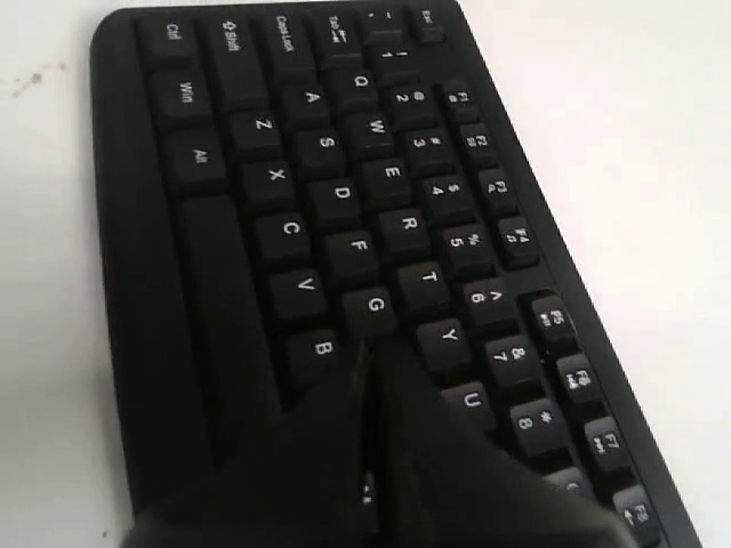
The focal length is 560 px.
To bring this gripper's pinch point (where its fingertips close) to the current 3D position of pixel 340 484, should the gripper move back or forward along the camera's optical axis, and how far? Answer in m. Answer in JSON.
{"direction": "back", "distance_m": 0.058}

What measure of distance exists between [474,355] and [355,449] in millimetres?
102

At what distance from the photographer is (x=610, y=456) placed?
0.531 feet

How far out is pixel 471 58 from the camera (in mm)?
221

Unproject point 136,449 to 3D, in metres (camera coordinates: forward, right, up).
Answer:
(0.143, -0.057, -0.050)

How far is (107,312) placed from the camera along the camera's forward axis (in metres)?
0.159

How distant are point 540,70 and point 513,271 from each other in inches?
4.42

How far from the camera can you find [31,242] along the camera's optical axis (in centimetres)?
16.9

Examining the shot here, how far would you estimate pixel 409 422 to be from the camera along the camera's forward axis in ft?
0.265

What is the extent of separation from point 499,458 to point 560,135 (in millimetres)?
194

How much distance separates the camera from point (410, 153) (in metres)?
0.192

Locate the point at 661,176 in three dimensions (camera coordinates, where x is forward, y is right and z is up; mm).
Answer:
(243, 127, 32)

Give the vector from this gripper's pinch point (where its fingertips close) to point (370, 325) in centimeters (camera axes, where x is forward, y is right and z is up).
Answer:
(4.2, 0.0, 1.2)

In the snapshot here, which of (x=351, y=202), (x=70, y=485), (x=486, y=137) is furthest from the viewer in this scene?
(x=486, y=137)

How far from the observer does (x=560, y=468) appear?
15.8 centimetres

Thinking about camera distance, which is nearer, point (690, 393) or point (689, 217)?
point (690, 393)

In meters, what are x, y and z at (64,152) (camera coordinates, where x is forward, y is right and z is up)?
(0.183, -0.097, 0.032)

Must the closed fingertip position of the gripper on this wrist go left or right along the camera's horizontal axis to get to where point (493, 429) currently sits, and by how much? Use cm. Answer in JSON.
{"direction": "right", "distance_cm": 3.5}

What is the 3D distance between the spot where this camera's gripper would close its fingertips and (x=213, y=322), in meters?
0.057

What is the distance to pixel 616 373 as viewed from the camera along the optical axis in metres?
0.177

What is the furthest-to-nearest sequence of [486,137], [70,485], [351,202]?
[486,137] > [351,202] > [70,485]

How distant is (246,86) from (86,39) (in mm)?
65

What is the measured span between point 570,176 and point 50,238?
18.9 centimetres

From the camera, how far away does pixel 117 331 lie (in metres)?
0.154

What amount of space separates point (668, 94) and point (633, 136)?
3.9cm

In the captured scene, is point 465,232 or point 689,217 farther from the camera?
point 689,217

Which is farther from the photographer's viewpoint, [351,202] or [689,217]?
[689,217]
